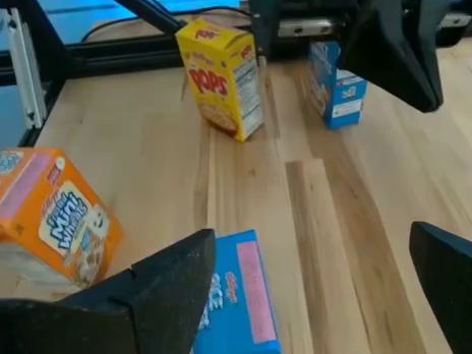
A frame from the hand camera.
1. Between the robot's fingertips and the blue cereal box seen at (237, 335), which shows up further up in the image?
The robot's fingertips are further up in the image.
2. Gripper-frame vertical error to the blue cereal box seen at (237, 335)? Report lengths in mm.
The up/down move of the end effector in its own frame that lines it up with the blue cereal box seen at (237, 335) is 69 millimeters down.
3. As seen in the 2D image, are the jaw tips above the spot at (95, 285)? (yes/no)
Yes.
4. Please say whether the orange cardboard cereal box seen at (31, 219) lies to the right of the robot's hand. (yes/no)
no
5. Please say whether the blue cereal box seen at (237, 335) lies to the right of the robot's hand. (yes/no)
no
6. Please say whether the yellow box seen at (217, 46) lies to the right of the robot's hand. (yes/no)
no
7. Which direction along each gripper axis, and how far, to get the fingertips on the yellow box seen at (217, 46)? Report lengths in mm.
The fingertips will meet the yellow box seen at (217, 46) after a gripper-frame move of 75 millimeters to the left, 65 millimeters up and 248 millimeters forward.
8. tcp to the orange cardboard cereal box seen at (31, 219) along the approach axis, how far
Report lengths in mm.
Still 101 millimeters.
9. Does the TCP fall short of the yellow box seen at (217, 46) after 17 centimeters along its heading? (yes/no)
yes
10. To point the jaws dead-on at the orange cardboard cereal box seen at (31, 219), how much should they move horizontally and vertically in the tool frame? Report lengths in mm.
Move 181 millimeters to the left and 47 millimeters down.
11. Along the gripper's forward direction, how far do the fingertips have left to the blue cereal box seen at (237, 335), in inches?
The blue cereal box seen at (237, 335): 1.0 inches.
